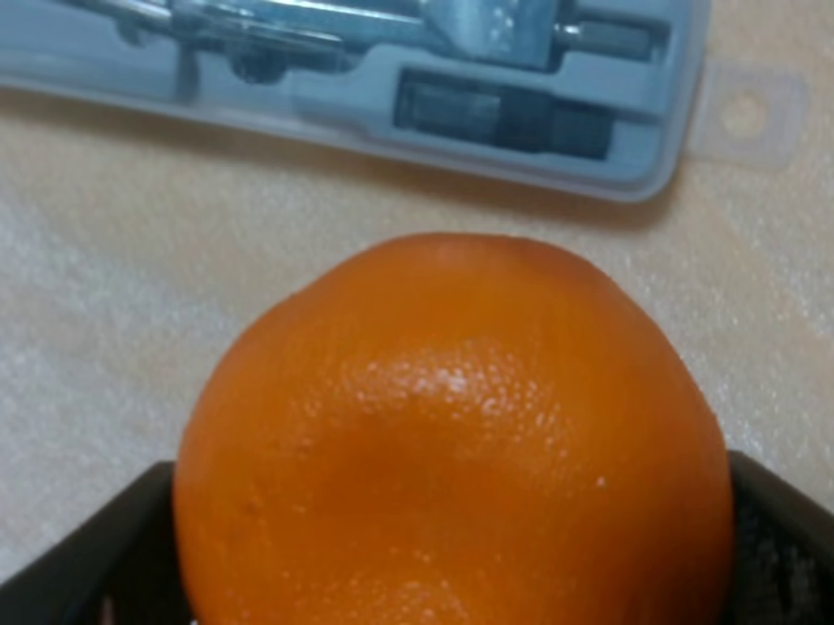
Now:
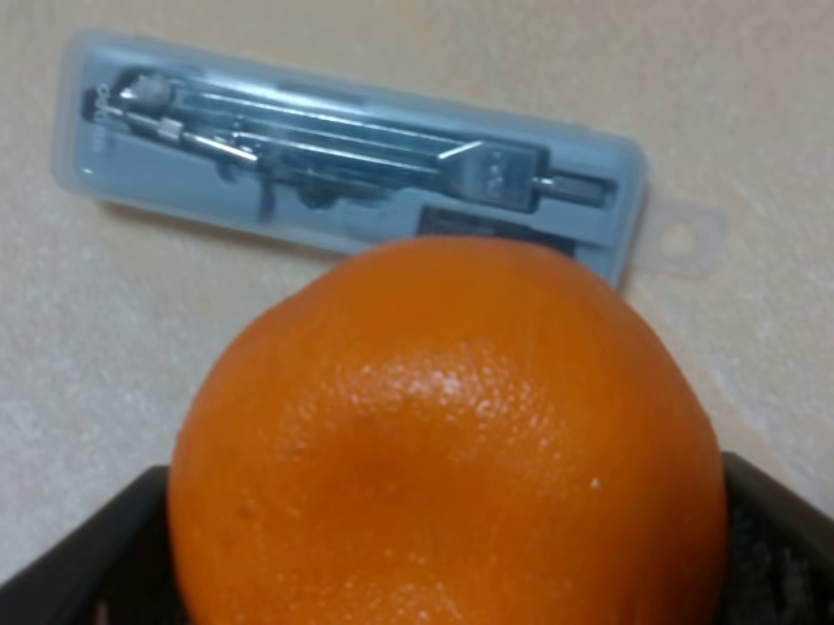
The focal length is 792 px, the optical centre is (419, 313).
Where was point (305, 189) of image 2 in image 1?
[239, 52]
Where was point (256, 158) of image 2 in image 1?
[171, 12]
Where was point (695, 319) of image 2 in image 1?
[769, 226]
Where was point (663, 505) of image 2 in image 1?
on the gripper
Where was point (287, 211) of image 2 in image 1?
[216, 88]
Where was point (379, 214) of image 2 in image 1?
[343, 84]
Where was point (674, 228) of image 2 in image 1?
[740, 102]
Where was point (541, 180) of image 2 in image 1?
[564, 28]
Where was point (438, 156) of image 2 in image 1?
[421, 1]
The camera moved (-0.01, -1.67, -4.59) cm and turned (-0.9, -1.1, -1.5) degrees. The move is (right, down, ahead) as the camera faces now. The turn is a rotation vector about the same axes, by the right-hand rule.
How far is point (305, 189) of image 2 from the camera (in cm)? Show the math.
In image 1: (239, 52)
Lens distortion: small
With the camera's turn undone = (239, 52) rotated by (0.9, 1.1, 1.5) degrees = (261, 35)
Parallax in y = 35 - 189 = -154 px
Pixels from centre = 35 - 313 = -278 px
Depth = (focal length × move down - pixels from centre × move ahead) / parallax = (792 × (-1.67) - (-278) × (-4.59)) / (-154) = (-1322.64 - 1276.02) / (-154) = -2598.66 / (-154) = 16.9 cm
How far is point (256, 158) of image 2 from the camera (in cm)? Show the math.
In image 1: (171, 12)
Lens distortion: small
With the camera's turn undone = (171, 12) rotated by (0.9, 1.1, 1.5) degrees = (194, -7)
Parallax in y = -7 - 158 = -165 px
Pixels from centre = -7 - 313 = -320 px
Depth = (focal length × move down - pixels from centre × move ahead) / parallax = (792 × (-1.67) - (-320) × (-4.59)) / (-165) = (-1322.64 - 1468.8) / (-165) = -2791.44 / (-165) = 16.9 cm
